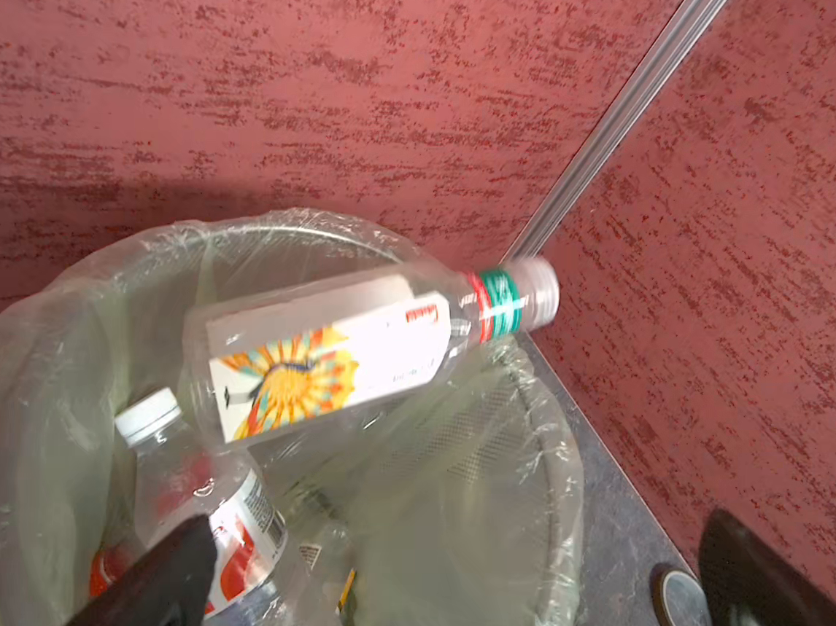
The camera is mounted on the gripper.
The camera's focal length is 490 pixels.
Which side of the red label at (x=223, y=509) do I put my fingers on to slide it farther from the gripper, left or right, in the camera view?
Right

Dragging the red label at (x=223, y=509) to the right in the image: away from the centre or toward the centre?
Toward the centre

